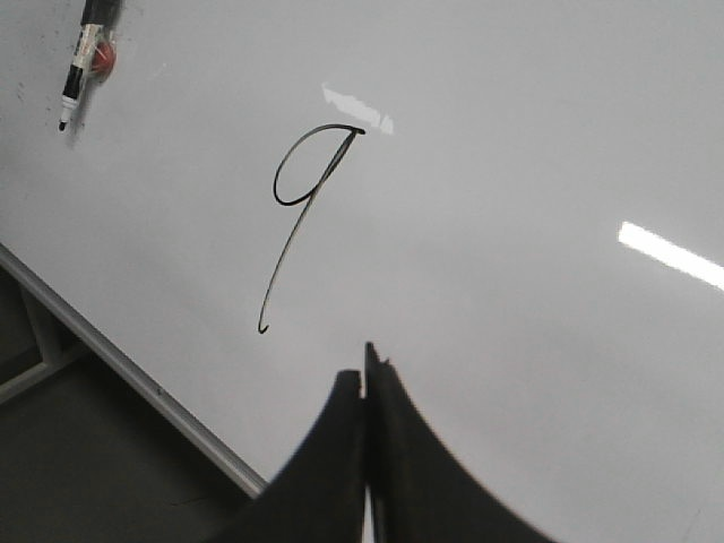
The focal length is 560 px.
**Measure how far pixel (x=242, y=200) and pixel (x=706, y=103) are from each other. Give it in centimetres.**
Approximately 31.4 centimetres

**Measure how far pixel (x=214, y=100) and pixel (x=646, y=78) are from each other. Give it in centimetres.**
Approximately 31.4 centimetres

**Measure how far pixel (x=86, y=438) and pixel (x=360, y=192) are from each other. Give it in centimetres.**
Approximately 101.7 centimetres

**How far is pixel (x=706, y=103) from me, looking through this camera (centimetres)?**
Approximately 29.7 centimetres

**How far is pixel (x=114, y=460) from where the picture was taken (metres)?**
Approximately 1.113 metres

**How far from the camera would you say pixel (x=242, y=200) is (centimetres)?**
Approximately 44.2 centimetres

